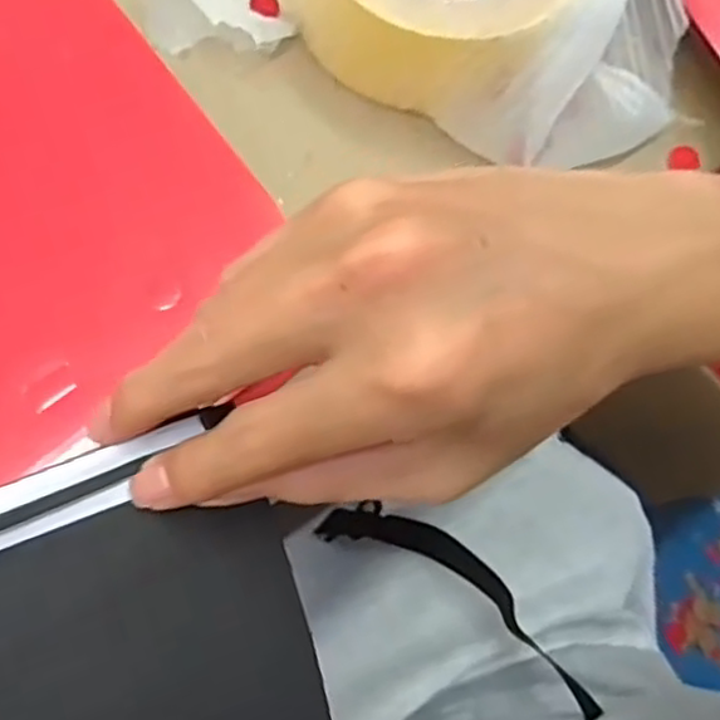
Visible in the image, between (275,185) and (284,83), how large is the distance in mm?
48

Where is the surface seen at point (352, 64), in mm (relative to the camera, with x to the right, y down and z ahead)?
(-4, -126, 342)

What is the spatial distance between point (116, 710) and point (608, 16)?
0.969 feet

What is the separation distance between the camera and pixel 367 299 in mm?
159

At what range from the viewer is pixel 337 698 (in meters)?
0.465

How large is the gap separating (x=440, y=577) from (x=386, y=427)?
363 mm

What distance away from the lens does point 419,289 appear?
158 mm

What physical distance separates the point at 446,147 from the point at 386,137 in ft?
0.084

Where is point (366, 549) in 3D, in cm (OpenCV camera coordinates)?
(0.2, 12.0, 51.5)

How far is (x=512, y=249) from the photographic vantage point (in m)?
0.173

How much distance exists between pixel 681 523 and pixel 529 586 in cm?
73.4

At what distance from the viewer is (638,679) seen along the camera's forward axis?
0.490 metres

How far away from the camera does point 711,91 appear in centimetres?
35.6

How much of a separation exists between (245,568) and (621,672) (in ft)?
1.137

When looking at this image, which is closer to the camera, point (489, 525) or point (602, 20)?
point (602, 20)

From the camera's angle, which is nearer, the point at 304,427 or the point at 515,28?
the point at 304,427

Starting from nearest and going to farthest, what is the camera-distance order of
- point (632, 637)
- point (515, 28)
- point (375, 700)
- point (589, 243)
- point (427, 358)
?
point (427, 358) → point (589, 243) → point (515, 28) → point (375, 700) → point (632, 637)

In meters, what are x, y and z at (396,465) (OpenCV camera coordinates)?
(0.008, 0.025, 0.195)

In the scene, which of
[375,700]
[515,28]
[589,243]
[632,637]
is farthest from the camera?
[632,637]

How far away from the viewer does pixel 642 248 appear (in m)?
0.196

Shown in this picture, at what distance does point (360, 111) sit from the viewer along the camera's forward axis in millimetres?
351

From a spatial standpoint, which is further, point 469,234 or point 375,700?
point 375,700

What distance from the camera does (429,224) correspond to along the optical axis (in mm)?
163
